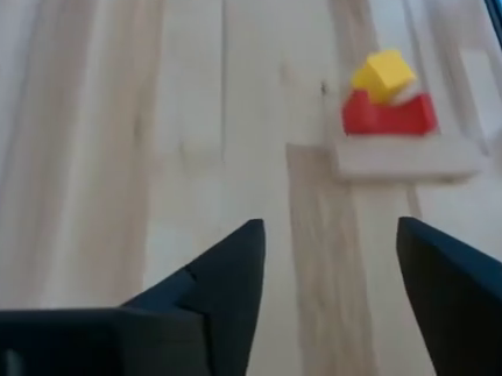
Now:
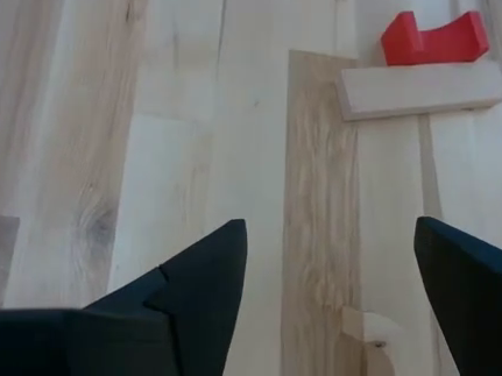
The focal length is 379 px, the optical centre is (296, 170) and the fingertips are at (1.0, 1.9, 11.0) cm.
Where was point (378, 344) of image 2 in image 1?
out of view
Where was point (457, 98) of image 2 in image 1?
[437, 164]
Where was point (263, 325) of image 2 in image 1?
out of view
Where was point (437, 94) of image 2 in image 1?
[419, 161]
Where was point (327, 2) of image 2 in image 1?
[314, 97]
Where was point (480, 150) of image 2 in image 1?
[465, 215]
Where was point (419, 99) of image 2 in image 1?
[404, 164]
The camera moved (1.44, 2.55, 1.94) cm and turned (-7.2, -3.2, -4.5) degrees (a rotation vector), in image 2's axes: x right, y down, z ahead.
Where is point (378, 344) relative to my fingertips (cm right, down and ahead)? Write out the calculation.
Same point in image 1: out of view, so can't triangulate
Depth by eye ≈ 18.1 cm
Right of the camera = (x − centre x) × depth / focal length = (378 − 296) × 18.1 / 379 = 3.9 cm
Down from the camera = (y − centre y) × depth / focal length = (344 − 170) × 18.1 / 379 = 8.3 cm
From the fingertips = (right, down, depth) − fingertips = (3.9, 8.3, 18.1) − (1.0, 1.9, 11.0) = (2.9, 6.4, 7.1) cm
Between the fingers? no
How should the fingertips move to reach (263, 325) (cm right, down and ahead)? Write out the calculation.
Same point in image 1: out of view, so can't triangulate
Depth by eye ≈ 19.9 cm
Right of the camera = (x − centre x) × depth / focal length = (263 − 296) × 19.9 / 379 = -1.7 cm
Down from the camera = (y − centre y) × depth / focal length = (325 − 170) × 19.9 / 379 = 8.1 cm
From the fingertips = (right, down, depth) − fingertips = (-1.7, 8.1, 19.9) − (1.0, 1.9, 11.0) = (-2.7, 6.2, 8.9) cm
Between the fingers? no
